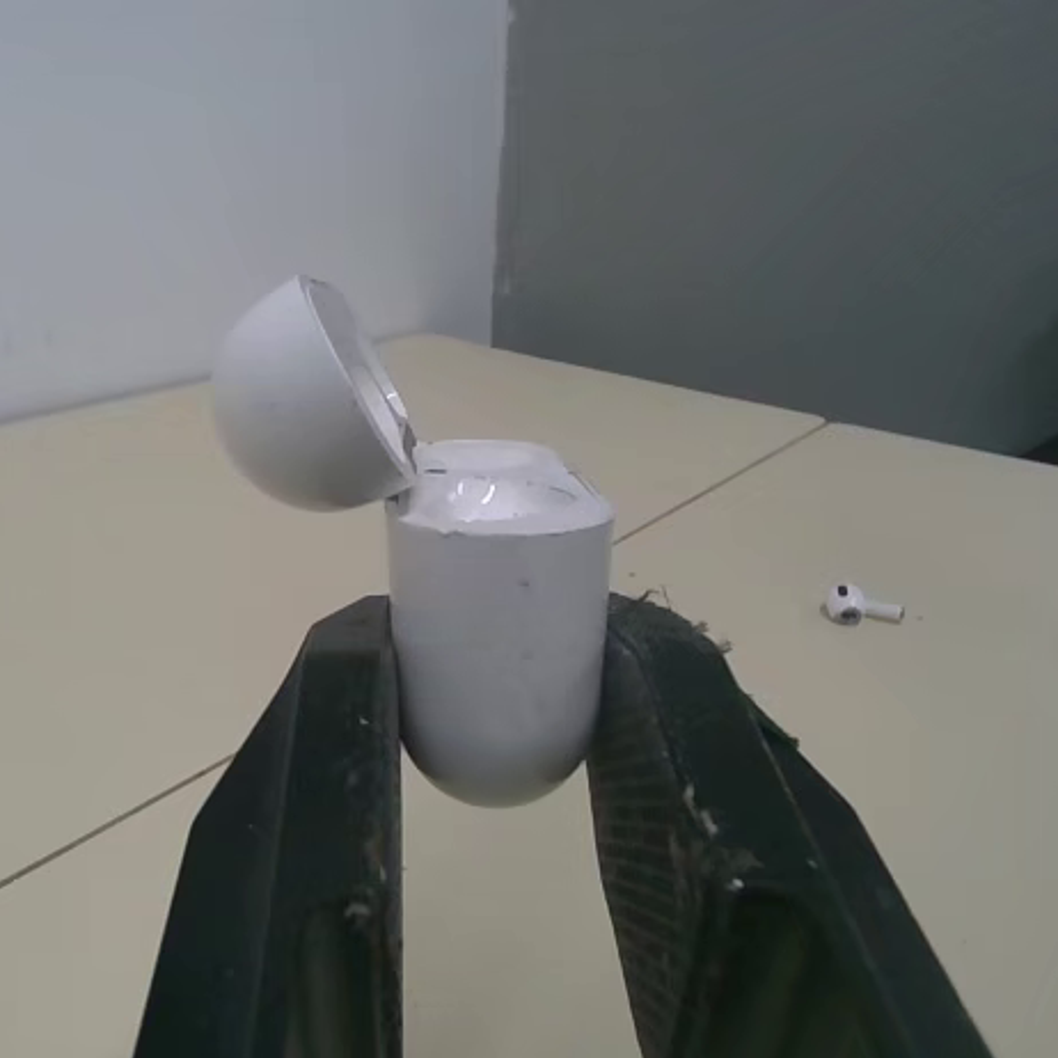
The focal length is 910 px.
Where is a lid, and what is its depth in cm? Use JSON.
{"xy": [308, 406], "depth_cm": 7.3}
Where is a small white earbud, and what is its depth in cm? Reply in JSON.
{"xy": [846, 605], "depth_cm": 34.7}
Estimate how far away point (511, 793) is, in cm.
8.2
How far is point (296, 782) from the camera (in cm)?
6.6
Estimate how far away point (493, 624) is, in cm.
7.5
